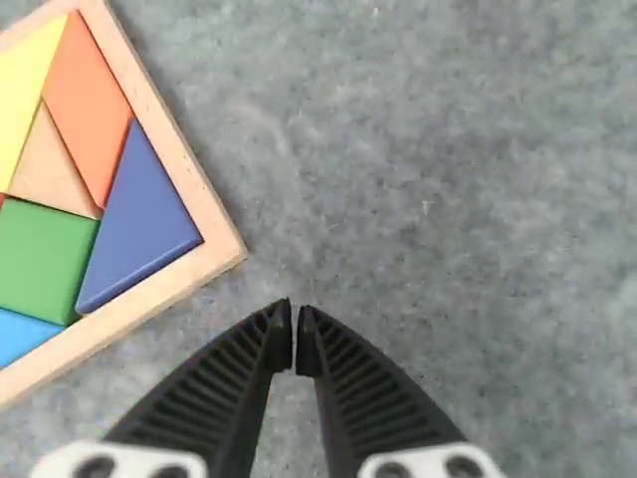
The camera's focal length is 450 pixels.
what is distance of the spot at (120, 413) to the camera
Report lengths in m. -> 0.146 m
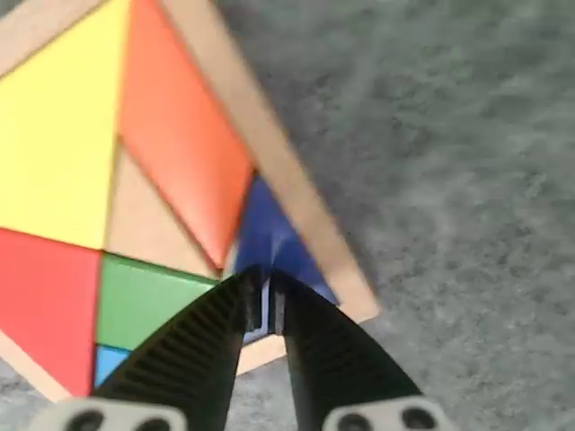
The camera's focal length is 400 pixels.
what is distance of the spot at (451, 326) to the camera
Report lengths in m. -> 0.136 m
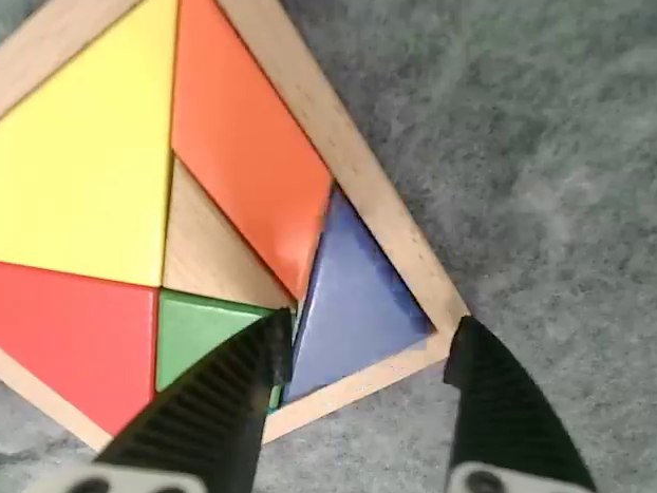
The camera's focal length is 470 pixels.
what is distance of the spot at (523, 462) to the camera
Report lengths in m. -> 0.078 m
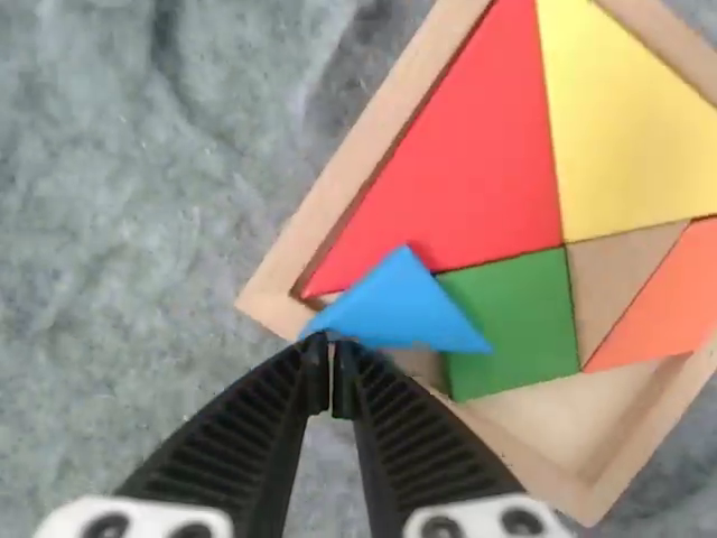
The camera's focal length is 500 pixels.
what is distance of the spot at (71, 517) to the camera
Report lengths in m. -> 0.069 m
